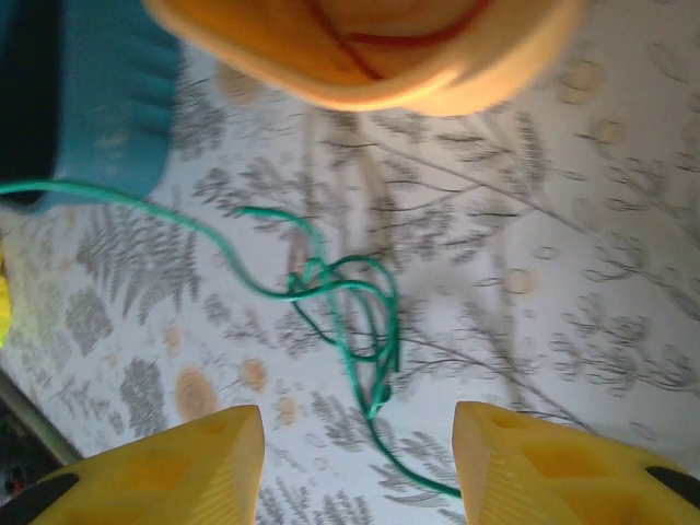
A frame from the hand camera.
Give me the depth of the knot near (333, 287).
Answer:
The camera is separated from the knot near (333, 287) by 19.3 cm.
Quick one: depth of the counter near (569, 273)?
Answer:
The photo places the counter near (569, 273) at a depth of 13.9 cm.
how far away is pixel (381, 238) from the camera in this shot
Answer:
By my estimate, pixel (381, 238) is 17.9 cm from the camera.
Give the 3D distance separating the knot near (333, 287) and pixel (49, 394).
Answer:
Taking depth into account, the knot near (333, 287) and pixel (49, 394) are 33.9 cm apart.
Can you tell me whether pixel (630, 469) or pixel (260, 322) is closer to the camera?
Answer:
Comparing pixel (630, 469) with pixel (260, 322), the nearer to the camera is pixel (630, 469).
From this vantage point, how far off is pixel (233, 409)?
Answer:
In this image, the depth of pixel (233, 409) is roughly 8.6 cm.
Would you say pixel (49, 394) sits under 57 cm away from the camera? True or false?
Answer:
true
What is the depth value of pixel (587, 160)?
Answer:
Seen from the camera, pixel (587, 160) lies at a depth of 13.5 cm.
